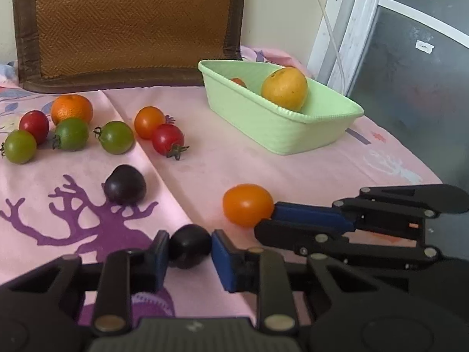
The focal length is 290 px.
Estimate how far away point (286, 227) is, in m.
0.160
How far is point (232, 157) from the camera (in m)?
0.269
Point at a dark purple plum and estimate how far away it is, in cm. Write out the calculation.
Position in the image: (189, 245)
Edge pixels: (190, 224), (190, 268)
Span in the image = 268 - 224 = 44 px
Actual span ≈ 2.4 cm
Distance = focal length × actual span / span in the image = 290 × 2.4 / 44 = 15.8 cm
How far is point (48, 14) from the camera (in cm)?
34.4
